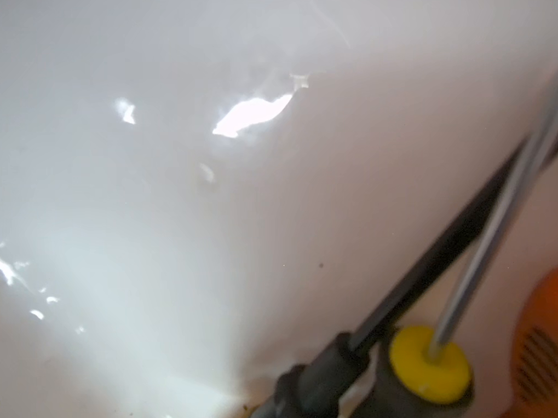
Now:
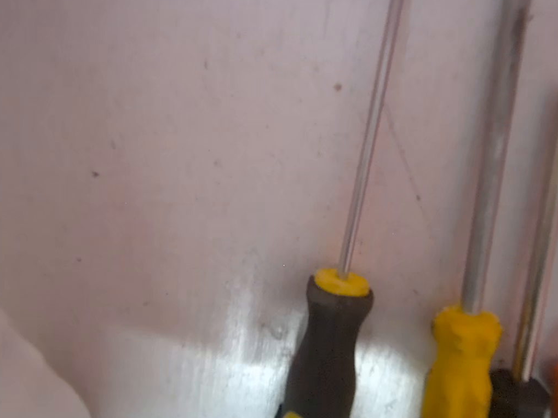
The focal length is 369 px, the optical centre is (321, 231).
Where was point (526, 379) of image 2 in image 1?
moved
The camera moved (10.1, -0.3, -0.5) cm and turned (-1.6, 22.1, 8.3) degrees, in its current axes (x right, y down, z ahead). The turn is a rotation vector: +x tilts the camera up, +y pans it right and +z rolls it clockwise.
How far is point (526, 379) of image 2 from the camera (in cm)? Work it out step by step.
Same point in image 1: it moved, so can't triangulate
Depth by eye: about 9.8 cm
